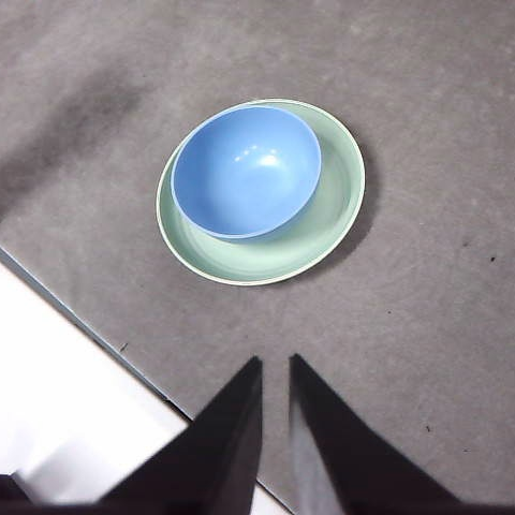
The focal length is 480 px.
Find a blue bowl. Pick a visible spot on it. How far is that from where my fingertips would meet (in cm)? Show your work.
Where the fingertips would meet: pixel (277, 372), depth ~ 12.3 cm
Blue bowl: pixel (247, 166), depth ~ 47.0 cm
Ahead = object depth - fingertip depth = 47.0 - 12.3 = 34.7 cm
Right of the fingertips ~ -2.7 cm
Down from the fingertips ~ -11.6 cm
Total distance = sqrt(ahead**2 + right**2 + down**2) = sqrt(34.7**2 + (-2.7)**2 + (-11.6)**2) = 36.7 cm
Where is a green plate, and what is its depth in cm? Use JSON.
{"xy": [273, 260], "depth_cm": 43.3}
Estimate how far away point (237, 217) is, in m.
0.454
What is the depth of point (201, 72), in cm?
55.9
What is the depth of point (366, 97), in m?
0.497
